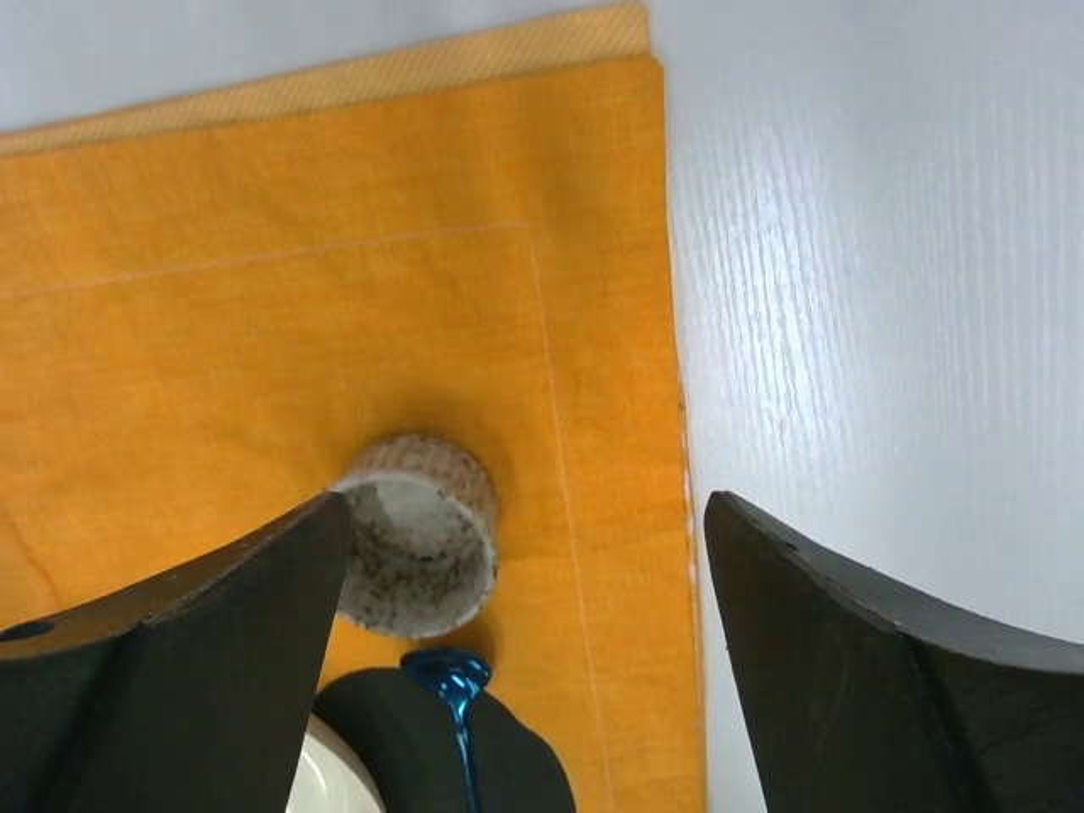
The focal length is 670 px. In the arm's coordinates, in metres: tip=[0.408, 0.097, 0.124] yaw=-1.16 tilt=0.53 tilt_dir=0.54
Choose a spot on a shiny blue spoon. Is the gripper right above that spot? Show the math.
Shiny blue spoon: at (458, 676)
Going straight down, the gripper lands at: (549, 372)
Gap right in the image ≈ -0.039 m
Gap up in the image ≈ -0.144 m
Image right, in the arm's axes = (cos(yaw), sin(yaw)) = (cos(-1.16), sin(-1.16)) = (0.399, -0.917)
Image up, in the arm's axes = (-sin(yaw), cos(yaw)) = (0.917, 0.399)
Move = gap right × image right + gap up × image up = -0.039 × (0.399, -0.917) + (-0.144) × (0.917, 0.399) = (-0.148, -0.022) m
Goal = tip + move = (0.408, 0.097) + (-0.148, -0.022) = (0.260, 0.075) m
Length of the move = √((-0.148)² + (-0.022)²) = 0.150 m
Lined up (within 0.02 m)? 0.150 ≥ 0.02, so no
